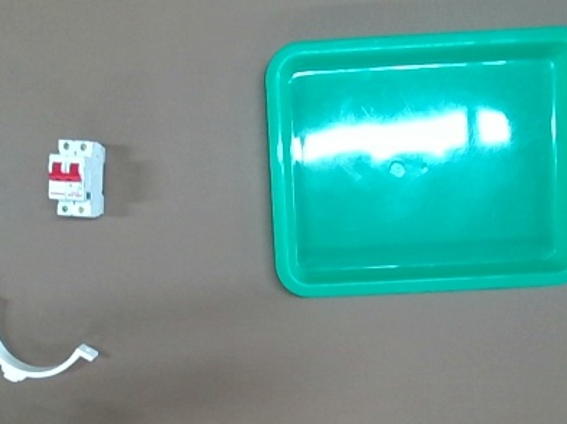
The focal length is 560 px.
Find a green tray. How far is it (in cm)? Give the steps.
Pixel: (430, 156)
Endpoints: (427, 35), (440, 290)
Size in the image = √((440 − 427)² + (290 − 35)²) = 255 px
Physical size ≈ 26.3 cm
Depth = focal length × physical size / size in the image = 560 × 26.3 / 255 = 57.8 cm
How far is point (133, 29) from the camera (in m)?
0.594
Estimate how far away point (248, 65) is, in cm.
59.5
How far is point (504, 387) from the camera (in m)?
0.631
